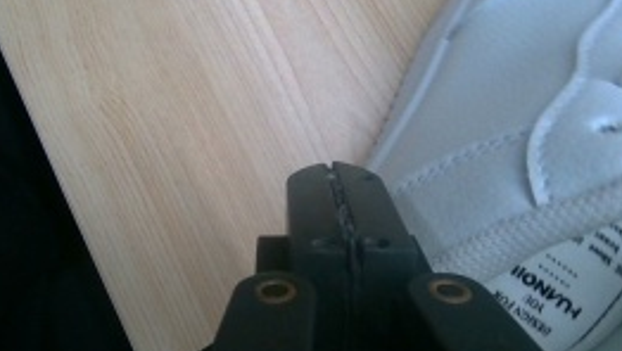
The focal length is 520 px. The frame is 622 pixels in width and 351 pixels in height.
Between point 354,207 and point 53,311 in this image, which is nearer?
point 354,207

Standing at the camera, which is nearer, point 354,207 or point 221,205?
point 354,207

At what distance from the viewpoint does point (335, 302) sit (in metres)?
0.080

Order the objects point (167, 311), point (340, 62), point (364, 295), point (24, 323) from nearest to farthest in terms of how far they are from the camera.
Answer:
point (364, 295), point (167, 311), point (340, 62), point (24, 323)

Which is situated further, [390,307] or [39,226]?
[39,226]

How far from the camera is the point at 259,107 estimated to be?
183mm

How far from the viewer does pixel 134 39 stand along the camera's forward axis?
0.598ft

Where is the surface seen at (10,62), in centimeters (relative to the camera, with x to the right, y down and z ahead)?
(-10.5, -4.0, 17.5)

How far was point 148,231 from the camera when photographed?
0.171 meters

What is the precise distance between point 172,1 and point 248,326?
154 millimetres

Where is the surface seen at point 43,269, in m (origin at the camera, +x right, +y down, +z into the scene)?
(-0.142, 0.050, 0.267)

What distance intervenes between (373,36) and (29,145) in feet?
0.607

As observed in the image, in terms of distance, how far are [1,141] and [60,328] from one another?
0.333 feet

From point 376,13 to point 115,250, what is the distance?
127mm

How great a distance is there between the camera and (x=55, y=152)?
0.172m

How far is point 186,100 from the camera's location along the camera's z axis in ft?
0.592

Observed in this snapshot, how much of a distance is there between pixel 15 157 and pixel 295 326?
24.6 cm

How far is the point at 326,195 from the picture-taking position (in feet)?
0.336

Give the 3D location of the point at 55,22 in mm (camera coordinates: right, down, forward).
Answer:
(-91, -55, 180)

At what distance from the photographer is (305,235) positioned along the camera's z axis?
8.5cm

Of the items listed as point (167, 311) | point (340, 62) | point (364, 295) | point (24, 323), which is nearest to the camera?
point (364, 295)

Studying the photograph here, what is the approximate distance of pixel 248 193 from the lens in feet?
0.582

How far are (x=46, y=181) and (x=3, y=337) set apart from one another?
0.082 metres
